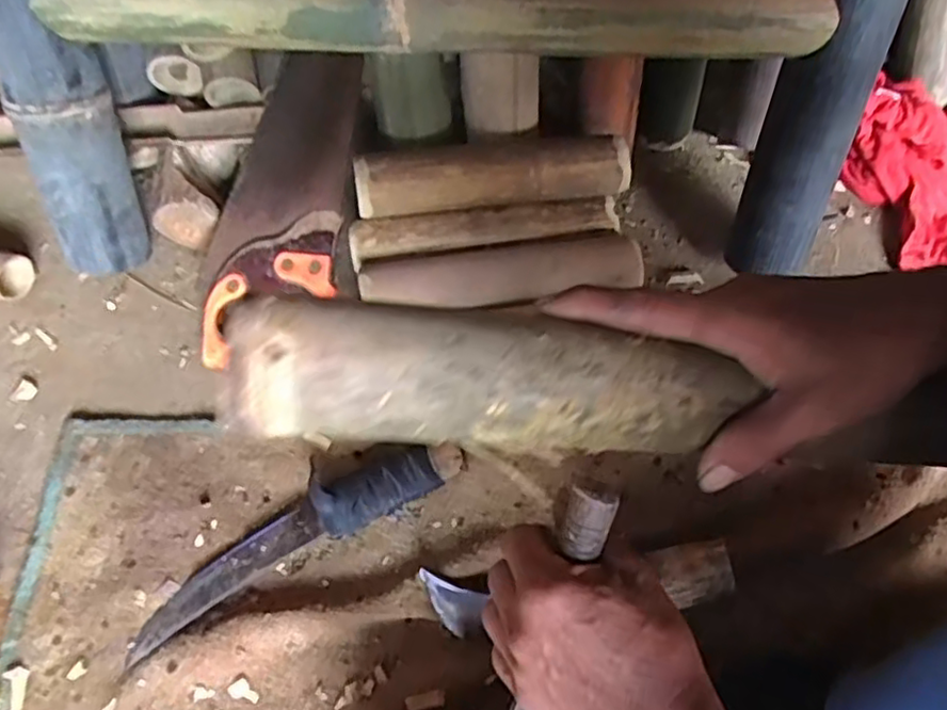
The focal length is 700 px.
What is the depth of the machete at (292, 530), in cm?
57.3
